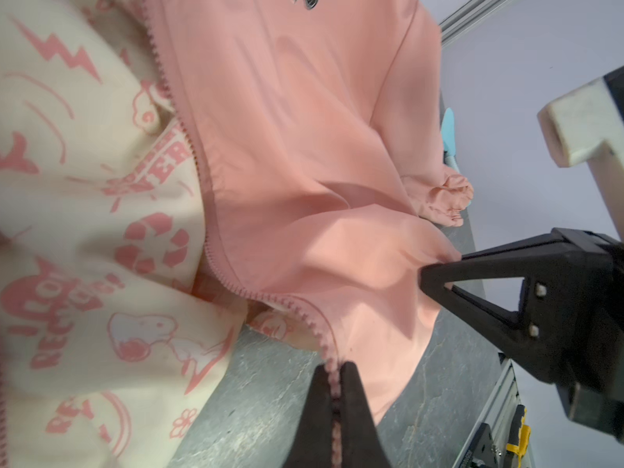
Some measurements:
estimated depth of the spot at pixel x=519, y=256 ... 13.3 cm
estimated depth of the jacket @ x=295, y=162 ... 17.9 cm
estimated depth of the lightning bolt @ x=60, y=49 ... 11.2 cm
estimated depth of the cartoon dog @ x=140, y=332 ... 13.4 cm
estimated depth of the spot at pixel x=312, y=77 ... 20.4 cm
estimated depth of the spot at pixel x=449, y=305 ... 16.2 cm
